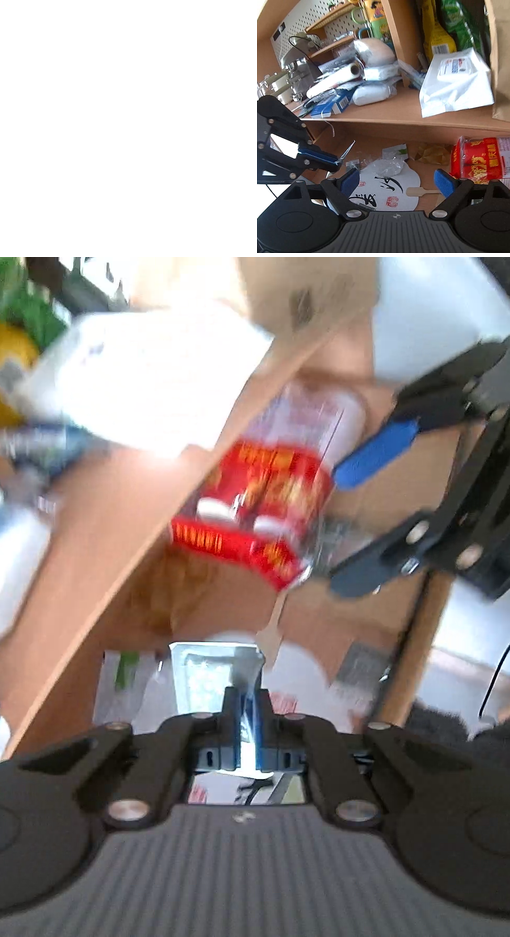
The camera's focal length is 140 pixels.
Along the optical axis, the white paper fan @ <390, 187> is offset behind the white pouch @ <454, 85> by 17.9 centimetres.
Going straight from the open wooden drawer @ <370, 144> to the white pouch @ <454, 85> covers 38.0 centimetres.
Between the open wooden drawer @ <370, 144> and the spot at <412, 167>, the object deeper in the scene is the open wooden drawer @ <370, 144>.
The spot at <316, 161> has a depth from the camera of 17.4 centimetres.
